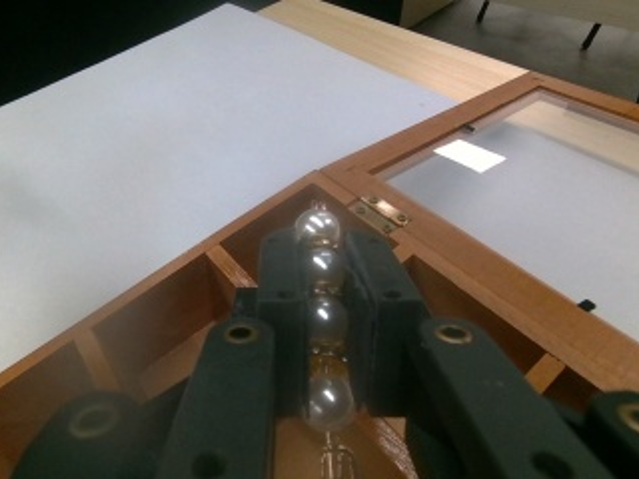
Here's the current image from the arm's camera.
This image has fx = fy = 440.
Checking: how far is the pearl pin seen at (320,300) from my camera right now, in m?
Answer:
0.088 m.
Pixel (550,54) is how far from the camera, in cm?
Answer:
152.6 cm.
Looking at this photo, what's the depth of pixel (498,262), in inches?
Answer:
7.0 in.
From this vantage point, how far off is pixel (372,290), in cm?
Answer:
7.7 cm.
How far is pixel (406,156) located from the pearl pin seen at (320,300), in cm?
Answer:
16.5 cm.
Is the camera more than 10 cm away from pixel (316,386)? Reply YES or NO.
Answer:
NO.
